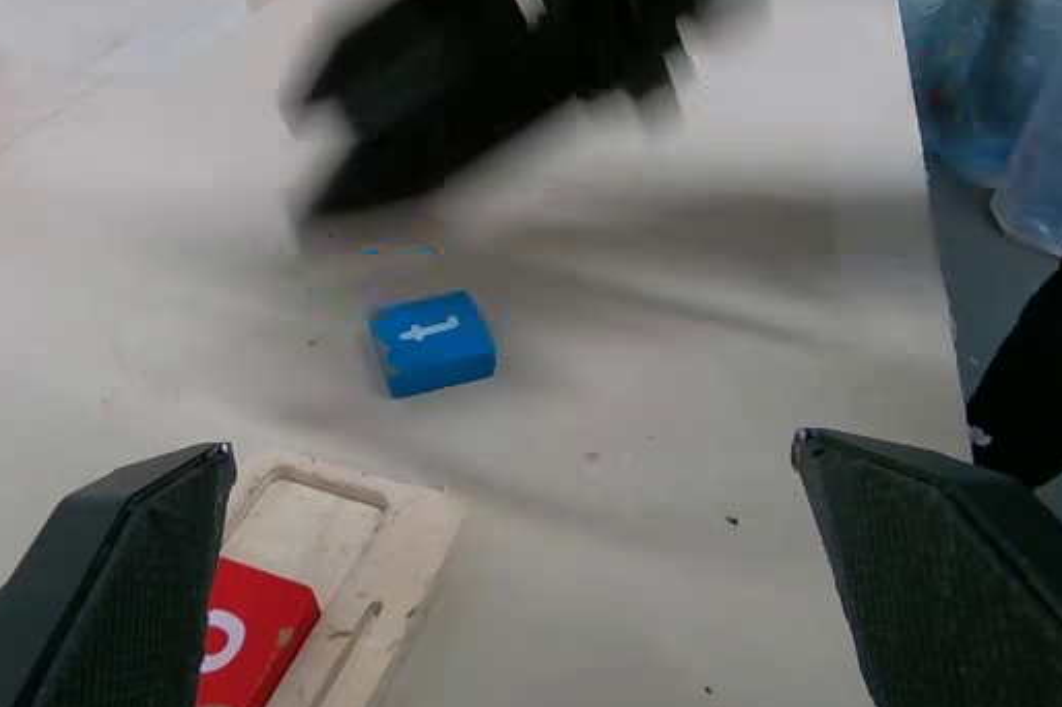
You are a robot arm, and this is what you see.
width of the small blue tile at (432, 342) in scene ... 0.030 m
